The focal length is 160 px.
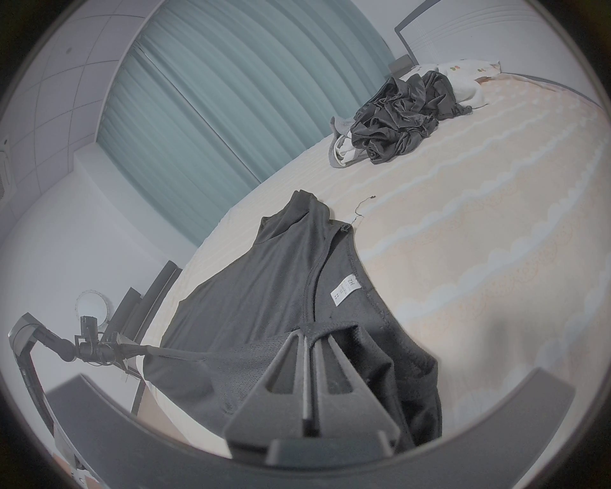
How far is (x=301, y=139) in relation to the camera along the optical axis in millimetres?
1346

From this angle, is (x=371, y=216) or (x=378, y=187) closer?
(x=371, y=216)

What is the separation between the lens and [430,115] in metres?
0.240

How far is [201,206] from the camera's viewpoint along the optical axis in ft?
6.146

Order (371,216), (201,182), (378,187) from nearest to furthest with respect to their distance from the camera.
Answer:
(371,216), (378,187), (201,182)

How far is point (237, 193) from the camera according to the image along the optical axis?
1.732 m

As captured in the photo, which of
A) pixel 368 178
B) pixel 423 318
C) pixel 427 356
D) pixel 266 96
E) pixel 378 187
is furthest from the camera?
pixel 266 96

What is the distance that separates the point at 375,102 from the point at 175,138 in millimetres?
2029

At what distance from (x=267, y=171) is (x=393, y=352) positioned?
1.730 meters

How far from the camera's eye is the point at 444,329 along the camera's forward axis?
0.273 feet

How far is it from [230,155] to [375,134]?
1646 mm

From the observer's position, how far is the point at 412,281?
4.76 inches

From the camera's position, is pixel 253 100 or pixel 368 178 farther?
pixel 253 100

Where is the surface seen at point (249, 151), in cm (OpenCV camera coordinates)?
(-54.6, -90.9, 143.3)

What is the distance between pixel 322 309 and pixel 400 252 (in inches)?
3.76

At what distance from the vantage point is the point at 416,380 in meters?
0.070

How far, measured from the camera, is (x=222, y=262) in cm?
47.0

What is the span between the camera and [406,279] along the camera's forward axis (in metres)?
0.125

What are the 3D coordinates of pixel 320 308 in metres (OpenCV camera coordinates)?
(0.015, 0.066, 0.163)

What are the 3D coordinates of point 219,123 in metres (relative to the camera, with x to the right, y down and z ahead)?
(-0.830, -1.157, 1.251)

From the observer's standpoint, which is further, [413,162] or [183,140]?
[183,140]

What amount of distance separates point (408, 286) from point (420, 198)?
0.116 m

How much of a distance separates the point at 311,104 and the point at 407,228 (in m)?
1.541
